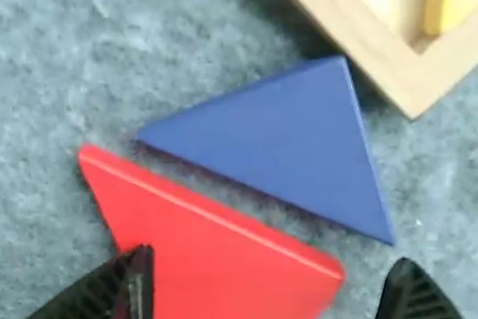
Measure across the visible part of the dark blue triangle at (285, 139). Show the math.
Physical span: about 3.1 cm
Endpoints: (264, 192), (319, 58)
Span in the image = sqrt((319 - 264)^2 + (192 - 58)^2) = 145 px
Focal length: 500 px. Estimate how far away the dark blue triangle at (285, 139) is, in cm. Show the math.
Distance = focal length * physical span / span in the image = 500 * 3.1 / 145 = 10.7 cm
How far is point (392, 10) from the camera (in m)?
0.107
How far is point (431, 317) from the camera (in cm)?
9.4
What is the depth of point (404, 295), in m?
0.100
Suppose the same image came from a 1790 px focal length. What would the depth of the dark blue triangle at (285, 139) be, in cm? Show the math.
Distance = focal length * physical span / span in the image = 1790 * 3.1 / 145 = 38.3 cm
